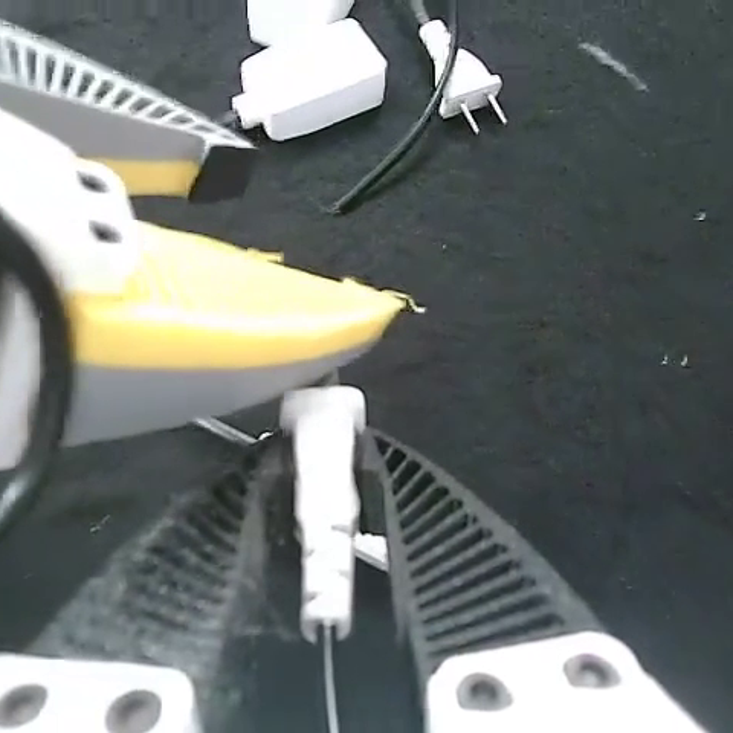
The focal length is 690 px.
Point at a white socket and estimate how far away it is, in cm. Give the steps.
Pixel: (322, 521)
Edge pixels: (322, 388), (322, 625)
Size in the image = 625 − 388 = 237 px
Physical size ≈ 4.0 cm
Depth = focal length × physical size ÷ size in the image = 690 × 4.0 ÷ 237 = 11.6 cm
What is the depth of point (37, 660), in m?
0.074
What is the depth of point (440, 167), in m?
0.263
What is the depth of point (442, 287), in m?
0.243
